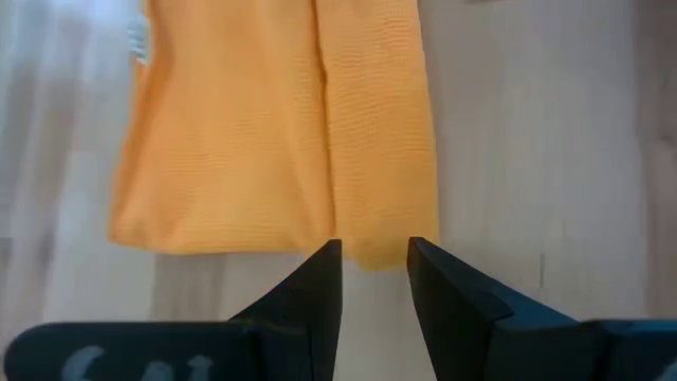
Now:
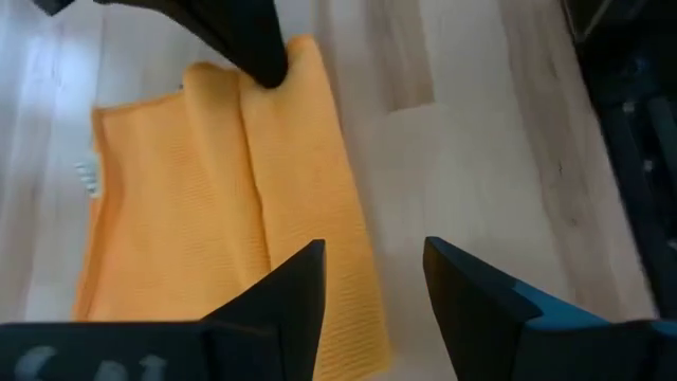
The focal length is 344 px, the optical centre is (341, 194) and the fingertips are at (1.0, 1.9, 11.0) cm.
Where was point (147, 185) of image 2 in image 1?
[197, 56]
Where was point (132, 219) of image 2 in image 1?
[179, 92]
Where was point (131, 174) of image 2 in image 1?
[181, 42]
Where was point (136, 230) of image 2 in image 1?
[182, 103]
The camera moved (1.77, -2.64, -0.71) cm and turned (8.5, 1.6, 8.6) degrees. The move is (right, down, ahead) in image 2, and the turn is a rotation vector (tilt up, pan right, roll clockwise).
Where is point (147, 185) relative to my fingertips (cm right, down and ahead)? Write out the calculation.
In image 1: (197, 56)
Lens distortion: small
With the camera's turn undone = (197, 56) rotated by (-8.5, -1.6, -8.6) degrees = (177, 133)
Shift in y = 133 − 185 = -52 px
Pixels from centre = 133 − 194 = -61 px
Depth = (focal length × move down − pixels from centre × move ahead) ÷ shift = (344 × (-2.64) − (-61) × (-0.71)) ÷ (-52) = (-908.16 − 43.31) ÷ (-52) = -951.47 ÷ (-52) = 18.3 cm
Right of the camera = (x − centre x) × depth ÷ focal length = (147 − 341) × 18.3 ÷ 344 = -10.3 cm
Down from the camera = (y − centre y) × depth ÷ focal length = (185 − 194) × 18.3 ÷ 344 = -0.5 cm
Offset = (right, down, depth) − fingertips = (-10.3, -0.5, 18.3) − (1.0, 1.9, 11.0) = (-11.3, -2.4, 7.3) cm
Between the fingers? no
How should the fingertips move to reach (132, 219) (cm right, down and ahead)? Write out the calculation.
In image 1: (179, 92)
Lens distortion: small
With the camera's turn undone = (179, 92) rotated by (-8.5, -1.6, -8.6) degrees = (162, 170)
Shift in y = 170 − 219 = -49 px
Pixels from centre = 170 − 194 = -24 px
Depth = (focal length × move down − pixels from centre × move ahead) ÷ shift = (344 × (-2.64) − (-24) × (-0.71)) ÷ (-49) = (-908.16 − 17.04) ÷ (-49) = -925.2 ÷ (-49) = 18.9 cm
Right of the camera = (x − centre x) × depth ÷ focal length = (132 − 341) × 18.9 ÷ 344 = -11.5 cm
Down from the camera = (y − centre y) × depth ÷ focal length = (219 − 194) × 18.9 ÷ 344 = 1.4 cm
Offset = (right, down, depth) − fingertips = (-11.5, 1.4, 18.9) − (1.0, 1.9, 11.0) = (-12.5, -0.5, 7.9) cm
Between the fingers? no
